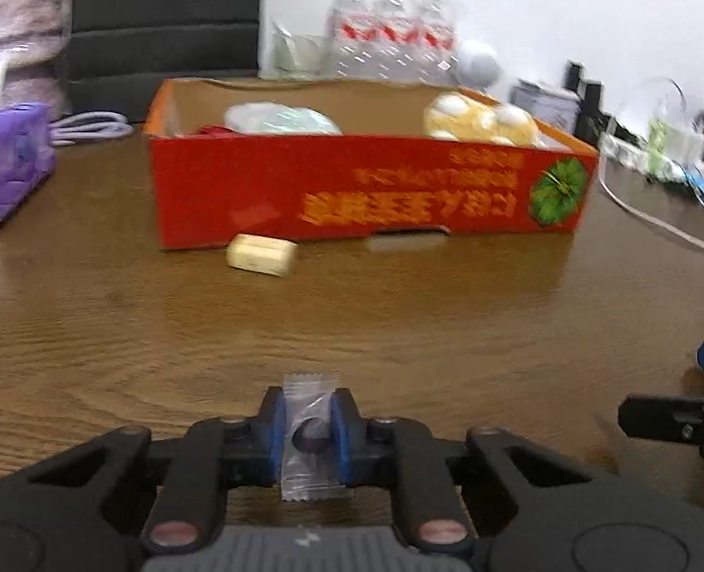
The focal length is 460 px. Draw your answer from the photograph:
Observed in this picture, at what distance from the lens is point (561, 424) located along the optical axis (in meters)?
0.179

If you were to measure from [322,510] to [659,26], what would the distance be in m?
1.050

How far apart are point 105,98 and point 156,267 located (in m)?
0.378

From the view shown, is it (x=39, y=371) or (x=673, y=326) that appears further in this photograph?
(x=673, y=326)

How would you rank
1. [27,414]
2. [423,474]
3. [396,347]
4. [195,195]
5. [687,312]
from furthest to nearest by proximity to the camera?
1. [687,312]
2. [195,195]
3. [396,347]
4. [27,414]
5. [423,474]

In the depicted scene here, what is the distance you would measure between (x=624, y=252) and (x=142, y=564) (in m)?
0.390

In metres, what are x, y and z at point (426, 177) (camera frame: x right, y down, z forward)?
(0.046, -0.066, 0.277)

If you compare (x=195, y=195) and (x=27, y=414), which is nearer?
(x=27, y=414)

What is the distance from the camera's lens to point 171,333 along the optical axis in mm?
199

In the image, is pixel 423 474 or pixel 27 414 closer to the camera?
pixel 423 474

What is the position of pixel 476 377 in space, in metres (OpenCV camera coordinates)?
(0.056, 0.041, 0.199)

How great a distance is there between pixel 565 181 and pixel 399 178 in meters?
0.140

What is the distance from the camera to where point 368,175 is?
0.870 ft

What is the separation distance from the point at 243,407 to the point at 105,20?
0.517 meters

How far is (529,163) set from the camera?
0.969ft

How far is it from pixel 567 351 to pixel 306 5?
0.599 m

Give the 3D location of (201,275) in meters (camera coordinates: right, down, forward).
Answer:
(-0.081, -0.006, 0.241)

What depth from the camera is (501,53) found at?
0.686 meters

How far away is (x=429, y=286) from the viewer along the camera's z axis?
0.840 ft

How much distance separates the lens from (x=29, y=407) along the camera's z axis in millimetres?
148

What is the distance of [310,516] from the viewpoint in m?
0.135

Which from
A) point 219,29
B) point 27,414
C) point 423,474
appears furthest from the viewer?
point 219,29

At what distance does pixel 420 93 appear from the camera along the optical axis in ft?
1.545
